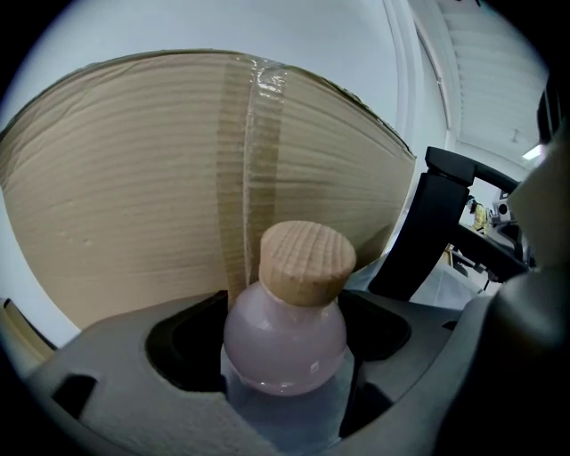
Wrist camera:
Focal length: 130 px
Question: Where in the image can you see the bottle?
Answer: [283, 346]

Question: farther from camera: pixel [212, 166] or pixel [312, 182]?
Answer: Pixel [312, 182], I'd say.

